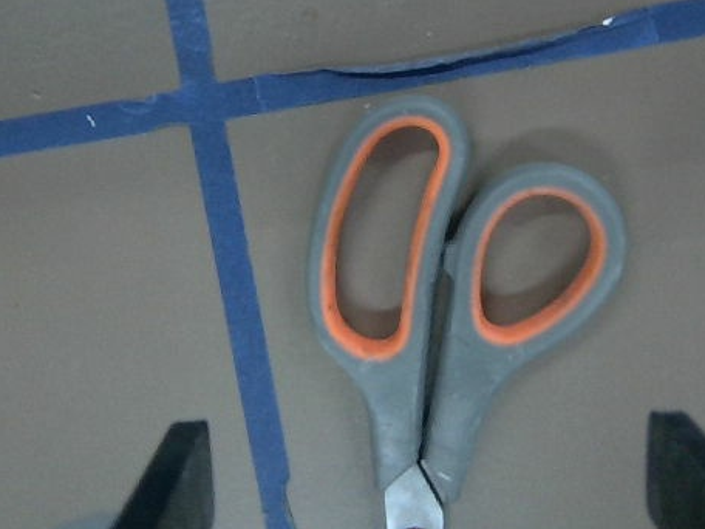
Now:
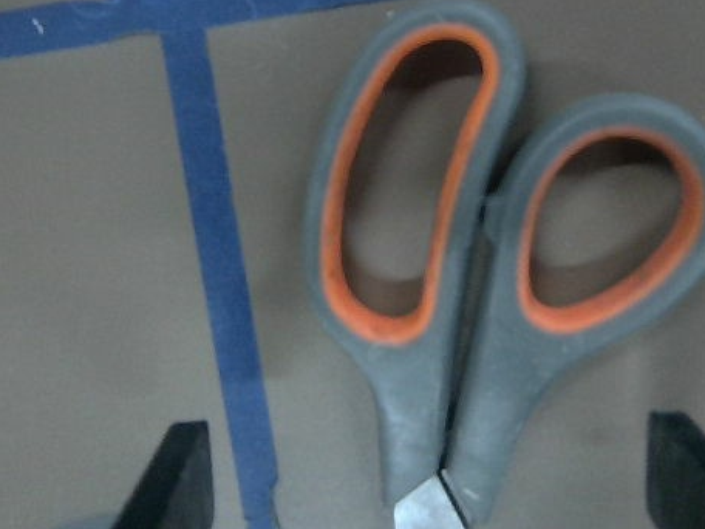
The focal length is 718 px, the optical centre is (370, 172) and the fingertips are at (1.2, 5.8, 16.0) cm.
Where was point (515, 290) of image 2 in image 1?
[470, 313]
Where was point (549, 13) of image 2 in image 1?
[485, 104]
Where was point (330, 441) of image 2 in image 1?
[331, 442]
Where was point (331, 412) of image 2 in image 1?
[332, 418]
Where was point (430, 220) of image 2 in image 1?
[404, 262]
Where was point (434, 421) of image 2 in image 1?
[413, 420]
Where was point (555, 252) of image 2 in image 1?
[500, 283]
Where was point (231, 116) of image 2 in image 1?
[246, 187]
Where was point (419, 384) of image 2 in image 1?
[400, 390]
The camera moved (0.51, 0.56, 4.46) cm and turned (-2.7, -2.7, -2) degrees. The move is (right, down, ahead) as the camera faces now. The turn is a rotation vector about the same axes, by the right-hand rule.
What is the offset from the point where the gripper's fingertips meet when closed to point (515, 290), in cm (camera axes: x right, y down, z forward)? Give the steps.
Match in image 1: (470, 313)
Lens distortion: small, but there's too little parallax to triangulate reliably
Estimated depth ≈ 14.2 cm
Right of the camera = (x - centre x) * depth / focal length = (515 - 370) * 14.2 / 718 = 2.9 cm
Down from the camera = (y - centre y) * depth / focal length = (290 - 172) * 14.2 / 718 = 2.3 cm
Offset = (right, down, depth) - fingertips = (2.9, 2.3, 14.2) - (1.2, 5.8, 16.0) = (1.7, -3.5, -1.8) cm
Between the fingers? no
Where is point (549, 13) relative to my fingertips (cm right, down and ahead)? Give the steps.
Match in image 1: (485, 104)
Lens distortion: small
Corrected for the turn = (485, 104) rotated by (2.7, 2.7, 2) degrees = (524, 74)
Parallax in y = 74 - 13 = 61 px
Pixels from centre = 74 - 172 = -98 px
Depth = (focal length * move down - pixels from centre * move ahead) / parallax = (718 * 0.56 - (-98) * 4.46) / 61 = (402.08 - (-437.08)) / 61 = 839.16 / 61 = 13.8 cm
Right of the camera = (x - centre x) * depth / focal length = (549 - 370) * 13.8 / 718 = 3.4 cm
Down from the camera = (y - centre y) * depth / focal length = (13 - 172) * 13.8 / 718 = -3.1 cm
Offset = (right, down, depth) - fingertips = (3.4, -3.1, 13.8) - (1.2, 5.8, 16.0) = (2.2, -8.9, -2.2) cm
Between the fingers? no
